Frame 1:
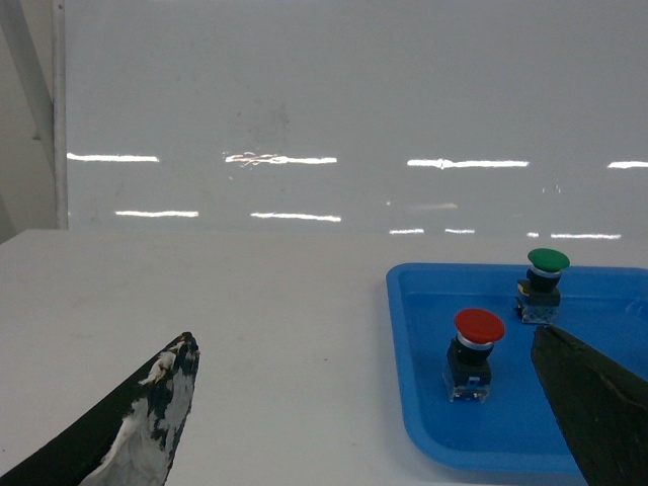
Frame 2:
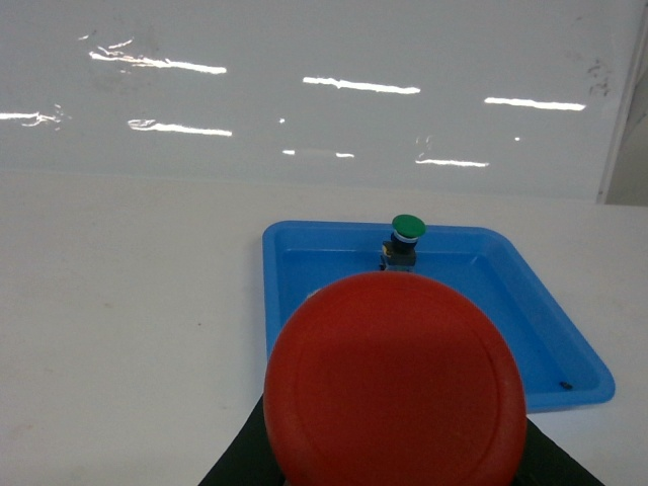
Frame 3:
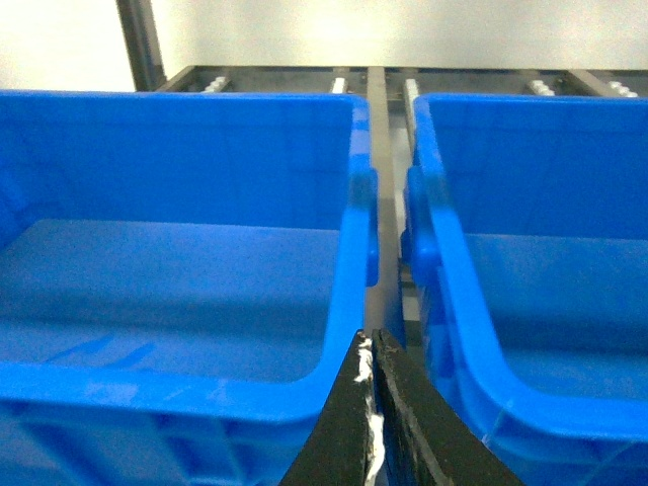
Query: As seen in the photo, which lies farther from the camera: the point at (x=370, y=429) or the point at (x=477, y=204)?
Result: the point at (x=477, y=204)
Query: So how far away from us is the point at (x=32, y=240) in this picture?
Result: 0.473 m
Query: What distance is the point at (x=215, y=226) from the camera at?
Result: 0.481 m
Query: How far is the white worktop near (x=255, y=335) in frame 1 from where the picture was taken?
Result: 0.433 m
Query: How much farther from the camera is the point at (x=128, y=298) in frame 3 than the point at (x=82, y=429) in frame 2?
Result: 0.104 m
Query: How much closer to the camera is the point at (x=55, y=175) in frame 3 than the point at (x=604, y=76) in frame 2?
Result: 0.242 m
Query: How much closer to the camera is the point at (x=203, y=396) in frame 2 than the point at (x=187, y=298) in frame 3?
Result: 0.068 m
